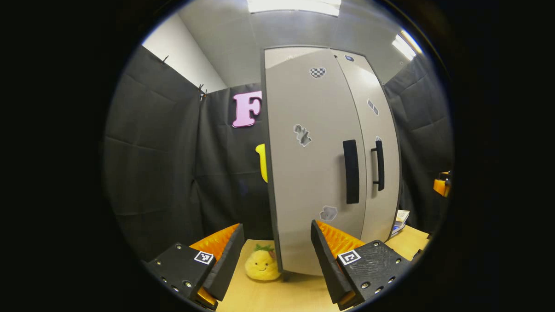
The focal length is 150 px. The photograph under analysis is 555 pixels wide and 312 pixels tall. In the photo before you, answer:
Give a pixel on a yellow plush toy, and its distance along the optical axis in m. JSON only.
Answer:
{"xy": [262, 265], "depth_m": 0.483}

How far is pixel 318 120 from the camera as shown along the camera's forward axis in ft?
1.385

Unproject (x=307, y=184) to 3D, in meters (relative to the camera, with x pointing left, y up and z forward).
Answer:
(-0.089, -0.097, 0.423)

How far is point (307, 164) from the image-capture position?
427 millimetres

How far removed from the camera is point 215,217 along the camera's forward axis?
41.72 inches

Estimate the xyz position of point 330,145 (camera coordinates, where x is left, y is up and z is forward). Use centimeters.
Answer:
(-15.3, 3.4, 40.7)

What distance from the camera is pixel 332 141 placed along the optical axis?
1.325 feet

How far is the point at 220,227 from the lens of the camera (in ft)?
3.462

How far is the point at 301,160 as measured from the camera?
1.422ft

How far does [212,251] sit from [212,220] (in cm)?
121.7

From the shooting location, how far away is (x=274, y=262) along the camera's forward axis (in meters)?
0.501

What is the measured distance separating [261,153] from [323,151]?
2.229 feet

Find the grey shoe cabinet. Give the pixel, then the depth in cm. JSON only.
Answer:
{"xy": [326, 138], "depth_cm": 41.1}

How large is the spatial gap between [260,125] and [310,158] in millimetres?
766

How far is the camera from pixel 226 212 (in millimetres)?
1063
